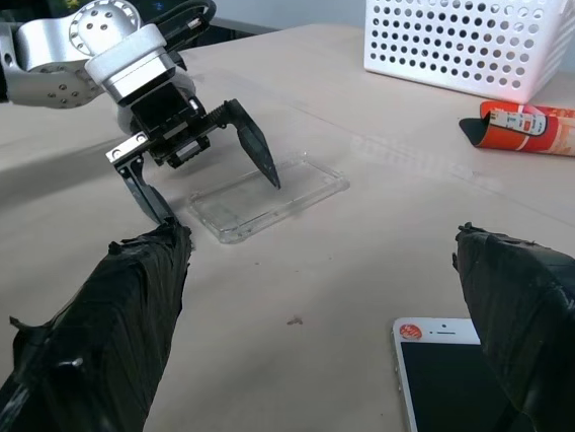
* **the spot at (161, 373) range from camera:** 0.082 m
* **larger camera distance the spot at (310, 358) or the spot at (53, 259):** the spot at (53, 259)
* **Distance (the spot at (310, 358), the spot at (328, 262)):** 0.068 m
